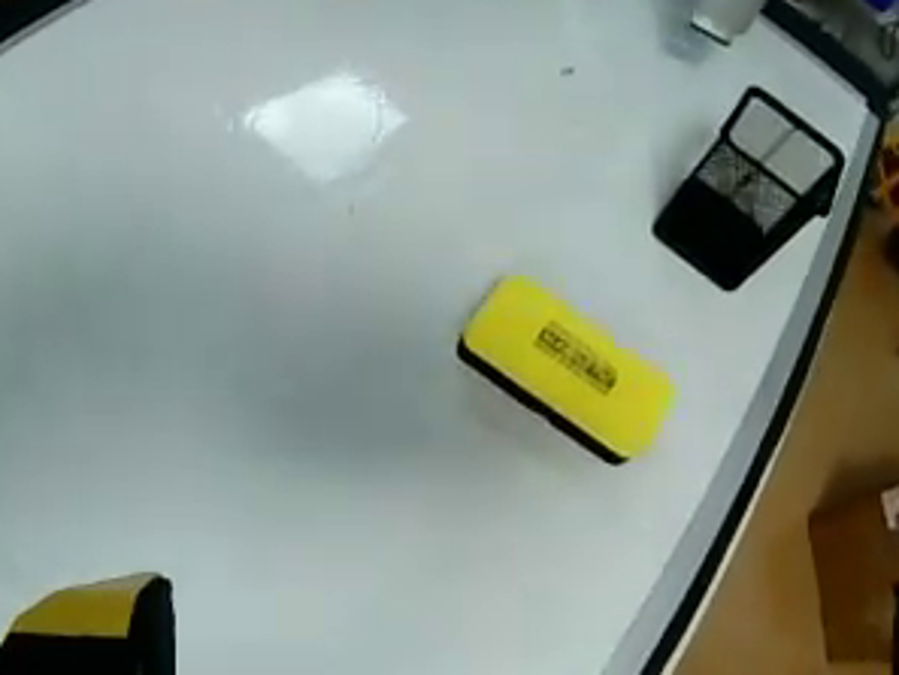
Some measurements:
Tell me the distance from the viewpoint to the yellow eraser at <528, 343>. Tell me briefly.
In this image, the depth of the yellow eraser at <528, 343> is roughly 318 mm.
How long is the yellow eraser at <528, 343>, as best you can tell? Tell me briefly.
Along its longest axis, the yellow eraser at <528, 343> measures 107 mm.
